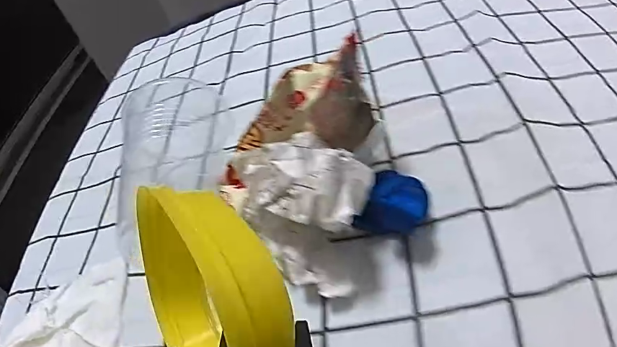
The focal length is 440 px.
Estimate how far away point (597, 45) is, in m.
0.223
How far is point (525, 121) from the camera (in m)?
0.204
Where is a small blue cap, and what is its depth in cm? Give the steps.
Pixel: (398, 198)
Edges: (382, 233), (410, 176)
Span in pixels = √((410 − 382)² + (233 − 176)²) = 64 px
Real span ≈ 2.7 cm
Depth = focal length × real span ÷ span in pixels = 440 × 2.7 ÷ 64 = 18.6 cm
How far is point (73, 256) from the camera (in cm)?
27.8
